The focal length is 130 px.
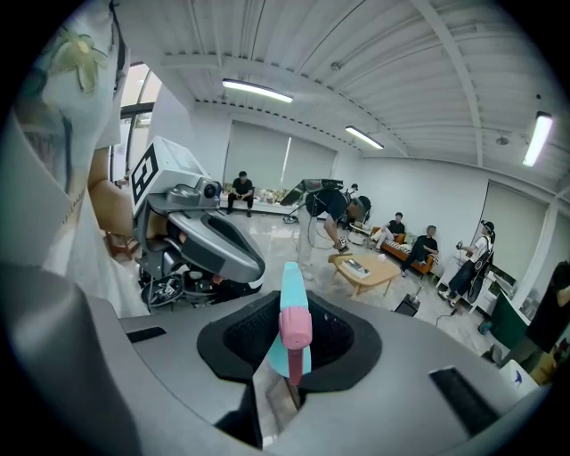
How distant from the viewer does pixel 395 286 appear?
1730 mm

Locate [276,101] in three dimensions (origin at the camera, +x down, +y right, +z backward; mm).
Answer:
(-2683, -302, -2259)

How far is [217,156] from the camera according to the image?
309.6cm

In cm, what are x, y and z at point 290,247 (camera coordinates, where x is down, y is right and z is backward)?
(37.6, 0.4, -239.9)

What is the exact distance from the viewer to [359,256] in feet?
4.902

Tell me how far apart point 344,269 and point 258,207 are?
3.055 metres

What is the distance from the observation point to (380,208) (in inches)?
137.68

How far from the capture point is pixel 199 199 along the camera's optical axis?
14.0 cm

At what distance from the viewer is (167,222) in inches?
4.27

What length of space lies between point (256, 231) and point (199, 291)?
179.2 cm

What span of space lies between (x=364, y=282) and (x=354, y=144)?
4.399 meters

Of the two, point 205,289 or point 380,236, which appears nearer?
point 205,289

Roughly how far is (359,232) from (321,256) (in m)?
1.537

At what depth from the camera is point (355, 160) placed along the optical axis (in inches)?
164.98

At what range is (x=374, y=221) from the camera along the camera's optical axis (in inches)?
143.08

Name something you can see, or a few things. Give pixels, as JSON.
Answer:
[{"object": "spray bottle", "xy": [291, 329]}]

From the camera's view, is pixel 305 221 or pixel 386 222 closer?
pixel 305 221

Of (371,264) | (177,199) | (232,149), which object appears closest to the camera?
(177,199)
